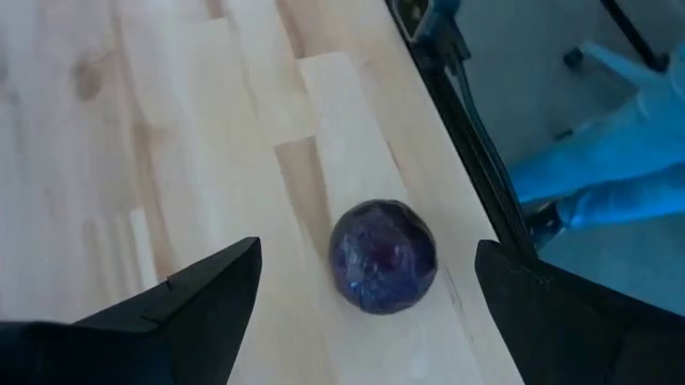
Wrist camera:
The dark purple cabbage seen at (381, 251): how wide? Measure in inches. Roughly is fine. Write numbers in words. Answer: Two inches.
please estimate depth for the dark purple cabbage seen at (381, 251)
Measure in inches. Roughly is fine. Write numbers in words. Answer: Seven inches.
